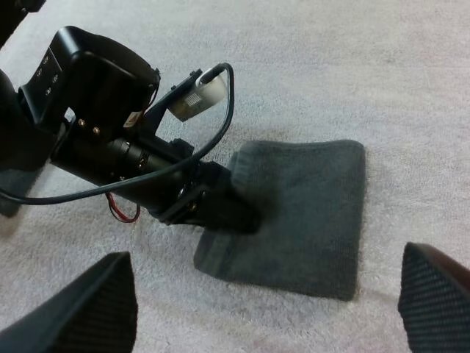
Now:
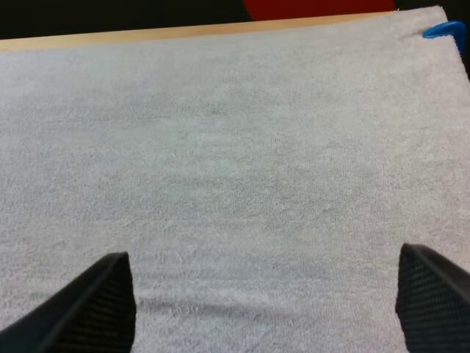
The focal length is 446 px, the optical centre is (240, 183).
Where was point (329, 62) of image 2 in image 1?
out of view
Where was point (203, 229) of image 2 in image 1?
[372, 207]
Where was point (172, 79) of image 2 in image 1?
[341, 11]
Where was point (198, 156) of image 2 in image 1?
[369, 118]
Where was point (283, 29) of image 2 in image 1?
out of view
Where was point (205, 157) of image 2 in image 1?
[376, 120]
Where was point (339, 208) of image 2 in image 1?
out of view
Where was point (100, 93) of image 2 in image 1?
[264, 26]
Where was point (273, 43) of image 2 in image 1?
out of view
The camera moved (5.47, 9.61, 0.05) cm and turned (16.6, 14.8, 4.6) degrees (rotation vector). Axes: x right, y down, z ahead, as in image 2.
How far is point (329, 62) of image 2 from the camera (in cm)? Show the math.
Match in image 1: out of view, so can't triangulate
Depth by eye ~ 57.6 cm
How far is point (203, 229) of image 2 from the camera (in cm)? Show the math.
Match in image 1: (372, 207)
Lens distortion: small
Corrected for the turn = (372, 207) rotated by (-16.6, -14.8, -4.6) degrees = (263, 333)
Disparity in y = 333 - 229 = 104 px
Pixels from centre = 333 - 183 = 150 px
Depth = (focal length * move down - pixels from centre * move ahead) / disparity = (446 * 9.61 - 150 * 0.05) / 104 = (4286.06 - 7.5) / 104 = 4278.56 / 104 = 41.1 cm
